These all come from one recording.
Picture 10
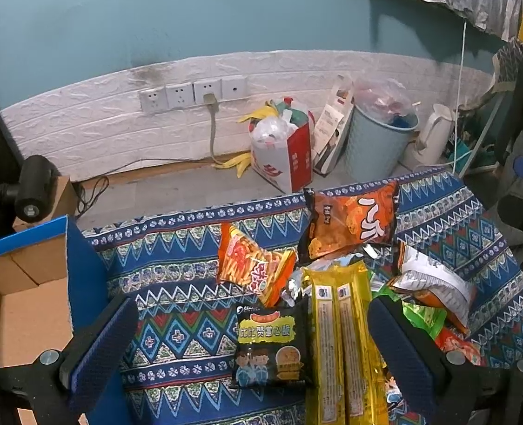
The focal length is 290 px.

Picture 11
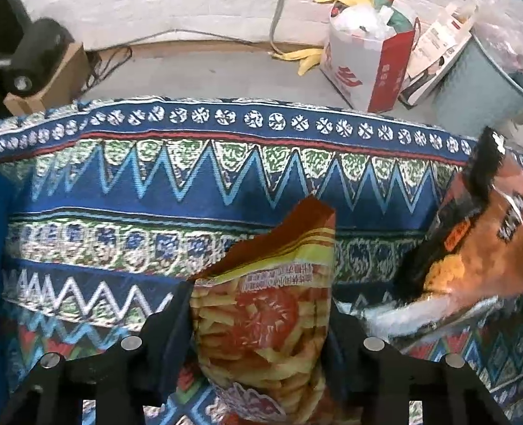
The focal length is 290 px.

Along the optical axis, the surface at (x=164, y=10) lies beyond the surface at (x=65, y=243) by 441 millimetres.
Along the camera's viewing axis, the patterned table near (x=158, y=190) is 150 millimetres out.
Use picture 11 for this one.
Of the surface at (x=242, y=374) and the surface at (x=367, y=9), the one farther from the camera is the surface at (x=367, y=9).
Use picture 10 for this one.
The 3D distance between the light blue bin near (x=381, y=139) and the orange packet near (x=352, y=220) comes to 615 millimetres.
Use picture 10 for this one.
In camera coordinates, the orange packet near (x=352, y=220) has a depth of 346 millimetres.
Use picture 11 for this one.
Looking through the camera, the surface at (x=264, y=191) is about 160 millimetres away.
